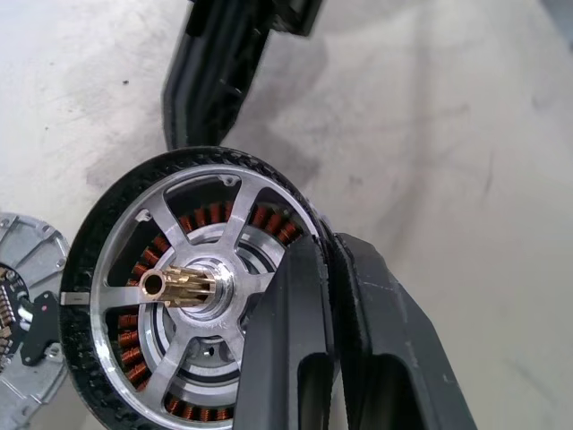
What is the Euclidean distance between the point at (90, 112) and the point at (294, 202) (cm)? 18.0 centimetres
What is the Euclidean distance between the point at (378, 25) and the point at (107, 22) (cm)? 18.4 centimetres
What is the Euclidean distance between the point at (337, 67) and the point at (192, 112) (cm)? 7.8 centimetres
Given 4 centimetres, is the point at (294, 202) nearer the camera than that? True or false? False
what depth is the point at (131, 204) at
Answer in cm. 9.5 centimetres
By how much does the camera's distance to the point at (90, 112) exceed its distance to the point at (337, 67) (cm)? 3.8 centimetres
